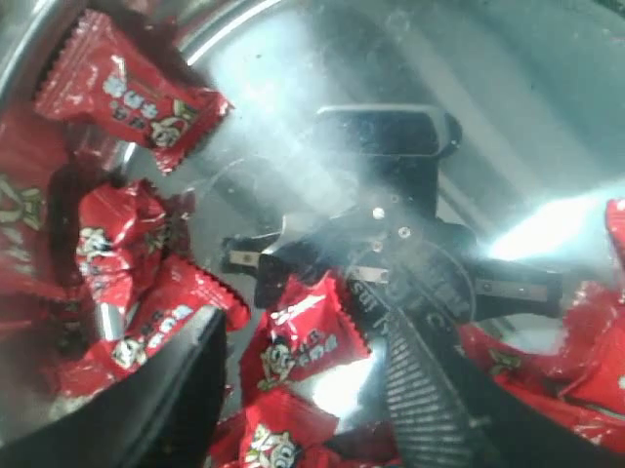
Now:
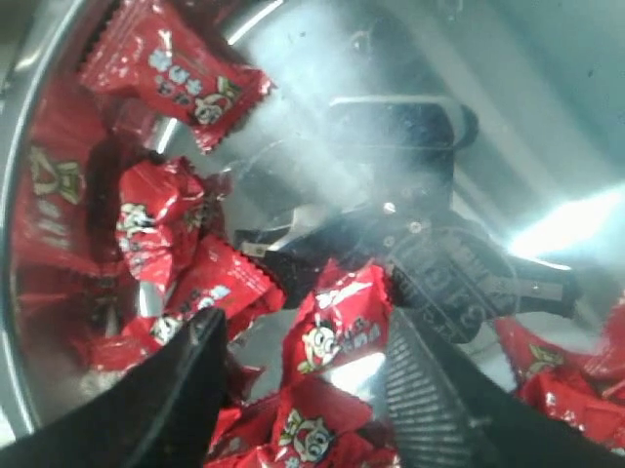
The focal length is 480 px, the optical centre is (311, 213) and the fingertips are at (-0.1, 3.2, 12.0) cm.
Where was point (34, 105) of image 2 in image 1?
out of view
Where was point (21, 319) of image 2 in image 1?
out of view
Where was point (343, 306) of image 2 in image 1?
[298, 320]
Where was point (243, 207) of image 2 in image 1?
[208, 224]
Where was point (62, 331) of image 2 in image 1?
[29, 357]
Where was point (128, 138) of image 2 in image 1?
[88, 161]
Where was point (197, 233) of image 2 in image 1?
[159, 254]
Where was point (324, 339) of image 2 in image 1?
[280, 355]
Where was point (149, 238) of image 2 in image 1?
[109, 261]
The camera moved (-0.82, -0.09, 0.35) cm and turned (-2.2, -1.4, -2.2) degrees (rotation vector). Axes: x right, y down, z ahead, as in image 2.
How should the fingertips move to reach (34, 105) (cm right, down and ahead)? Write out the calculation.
Match in image 1: out of view, so can't triangulate
Estimated depth ~ 11.4 cm
Right of the camera = (x - centre x) * depth / focal length = (34 - 311) * 11.4 / 480 = -6.6 cm
Down from the camera = (y - centre y) * depth / focal length = (105 - 213) * 11.4 / 480 = -2.6 cm
Offset = (right, down, depth) - fingertips = (-6.6, -2.6, 11.4) - (-0.1, 3.2, 12.0) = (-6.5, -5.8, -0.6) cm
Would closing now pinch that exact spot? no
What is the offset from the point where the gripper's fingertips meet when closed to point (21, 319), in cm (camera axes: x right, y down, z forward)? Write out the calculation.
Match in image 1: out of view, so can't triangulate
Estimated depth ~ 12.9 cm
Right of the camera = (x - centre x) * depth / focal length = (21 - 311) * 12.9 / 480 = -7.8 cm
Down from the camera = (y - centre y) * depth / focal length = (319 - 213) * 12.9 / 480 = 2.8 cm
Offset = (right, down, depth) - fingertips = (-7.8, 2.8, 12.9) - (-0.1, 3.2, 12.0) = (-7.7, -0.4, 0.9) cm
Would closing now pinch that exact spot? no
